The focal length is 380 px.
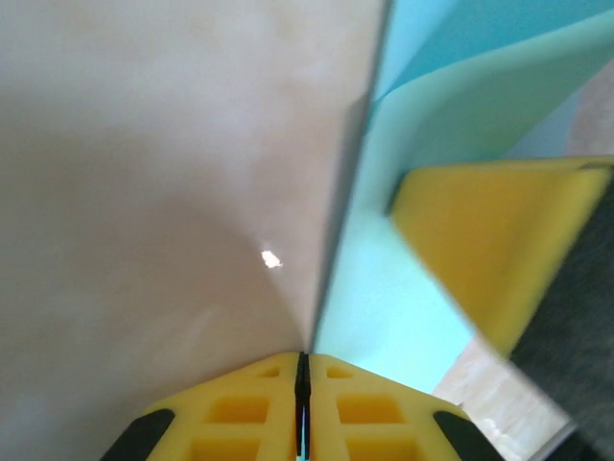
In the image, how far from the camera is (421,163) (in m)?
0.094

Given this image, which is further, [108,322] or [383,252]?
[383,252]

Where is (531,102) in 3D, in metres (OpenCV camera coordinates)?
(0.069, -0.039, 0.112)

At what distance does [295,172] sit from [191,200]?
0.021 meters

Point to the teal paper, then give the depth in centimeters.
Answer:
(384, 289), 10.3 centimeters

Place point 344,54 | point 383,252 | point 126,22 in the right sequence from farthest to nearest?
point 383,252 > point 344,54 > point 126,22

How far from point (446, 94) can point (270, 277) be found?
6.1 centimetres

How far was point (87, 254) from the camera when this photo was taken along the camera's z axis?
5.8 centimetres

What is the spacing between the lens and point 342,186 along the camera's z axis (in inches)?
3.24

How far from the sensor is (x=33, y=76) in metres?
0.048

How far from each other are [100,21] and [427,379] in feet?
0.453

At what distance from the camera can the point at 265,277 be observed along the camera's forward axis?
0.079 m

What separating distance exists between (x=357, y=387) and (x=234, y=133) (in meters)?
0.052

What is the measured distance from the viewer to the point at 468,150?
103 mm

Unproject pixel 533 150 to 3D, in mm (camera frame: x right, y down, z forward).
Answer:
(76, -27, 122)

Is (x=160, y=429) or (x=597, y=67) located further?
(x=597, y=67)

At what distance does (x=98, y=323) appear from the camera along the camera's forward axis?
0.063 metres

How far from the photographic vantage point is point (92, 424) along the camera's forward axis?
6.8 cm
